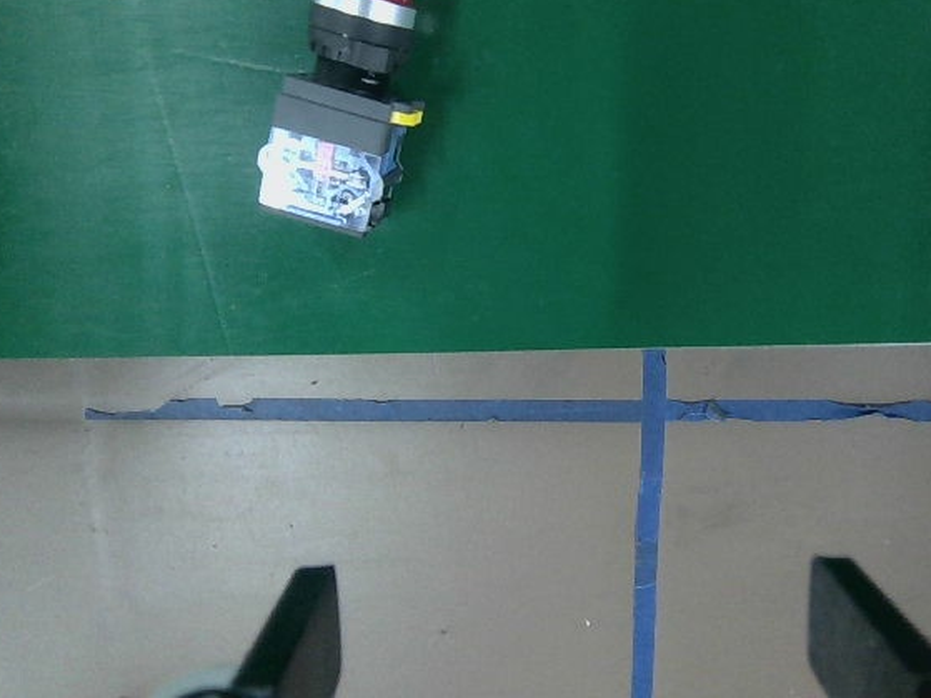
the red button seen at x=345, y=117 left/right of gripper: Left
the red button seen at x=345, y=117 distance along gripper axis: 2.7 in
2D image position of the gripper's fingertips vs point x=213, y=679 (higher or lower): Higher
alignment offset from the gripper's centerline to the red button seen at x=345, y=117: Left by 2.3 in, then up by 4.0 in
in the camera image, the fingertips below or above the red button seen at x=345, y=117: Below
